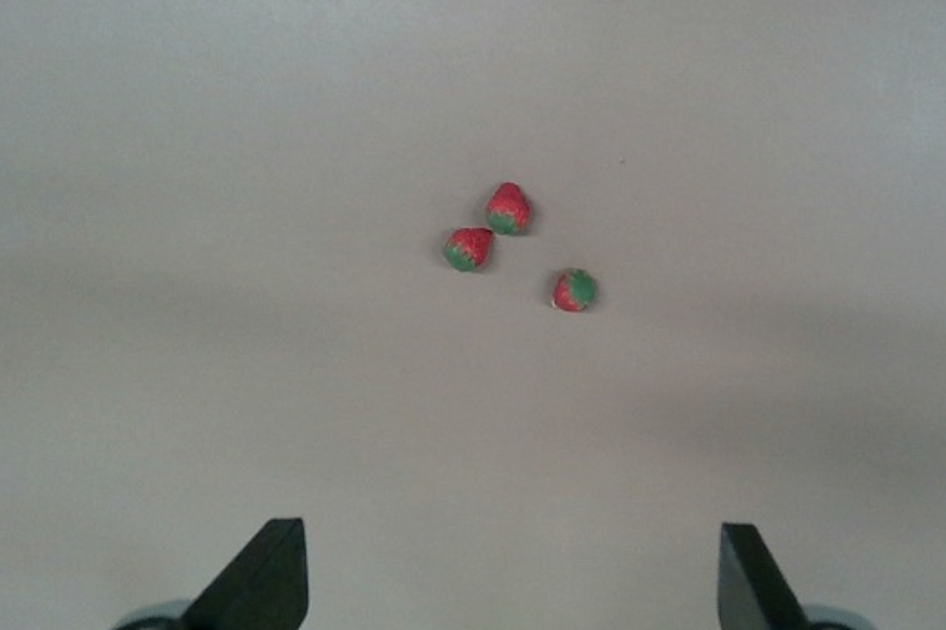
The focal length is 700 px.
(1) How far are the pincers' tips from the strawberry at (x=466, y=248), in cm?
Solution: Roughly 37.3 centimetres.
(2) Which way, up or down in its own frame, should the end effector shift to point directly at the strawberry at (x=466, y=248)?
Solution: Up.
